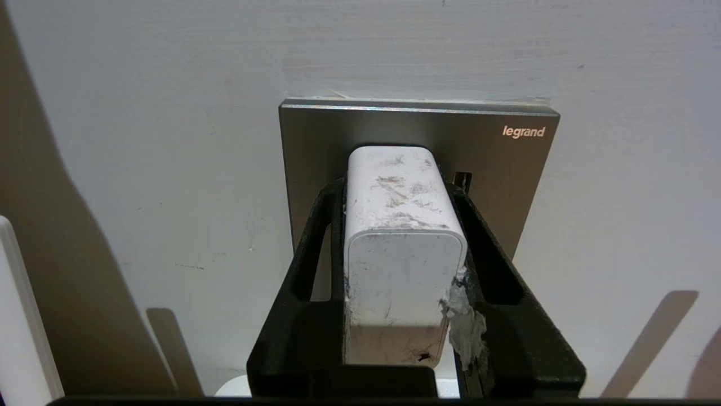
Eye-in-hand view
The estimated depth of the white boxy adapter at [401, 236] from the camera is 9 centimeters.
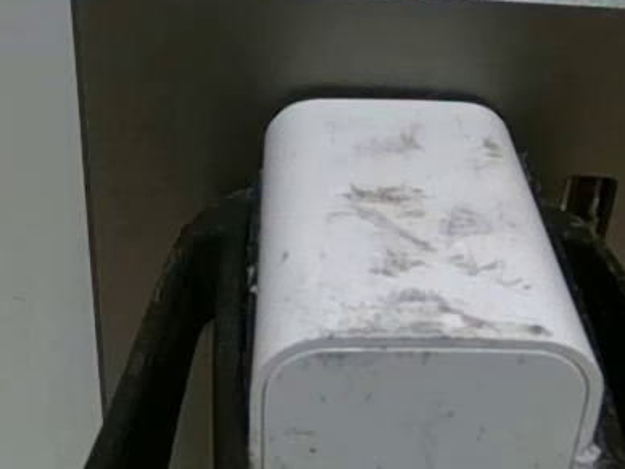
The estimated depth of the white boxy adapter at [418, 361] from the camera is 9 centimeters.
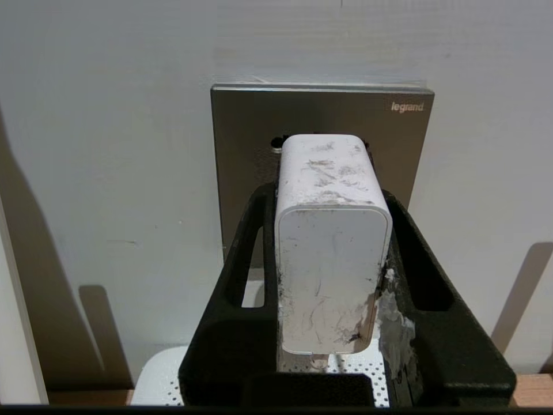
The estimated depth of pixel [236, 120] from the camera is 15 centimeters.
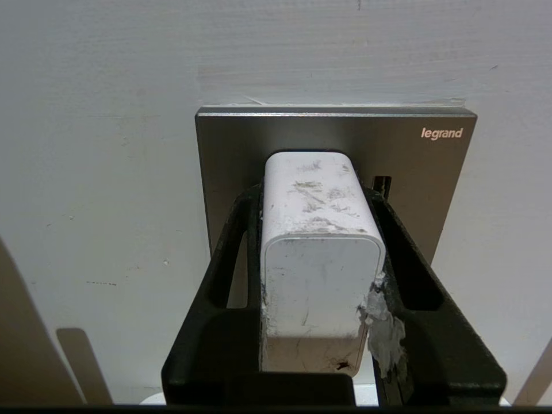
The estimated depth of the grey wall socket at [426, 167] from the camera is 12 centimeters.
